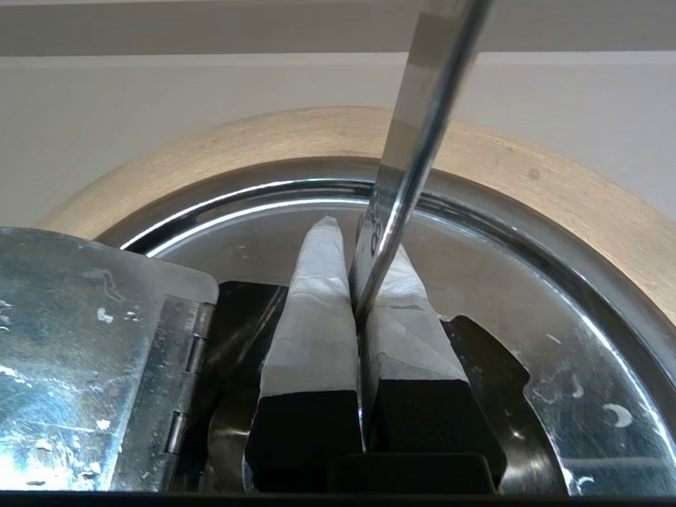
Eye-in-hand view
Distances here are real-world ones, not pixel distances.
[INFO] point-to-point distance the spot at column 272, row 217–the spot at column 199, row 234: 3.0 centimetres
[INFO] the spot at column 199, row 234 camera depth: 17.9 centimetres
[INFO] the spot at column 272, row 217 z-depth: 18.3 centimetres
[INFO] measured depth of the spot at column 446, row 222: 17.8 centimetres
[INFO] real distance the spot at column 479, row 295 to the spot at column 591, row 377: 4.3 centimetres
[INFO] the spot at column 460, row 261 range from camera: 17.3 centimetres
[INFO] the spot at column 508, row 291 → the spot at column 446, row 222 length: 3.4 centimetres
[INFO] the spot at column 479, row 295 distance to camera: 16.6 centimetres
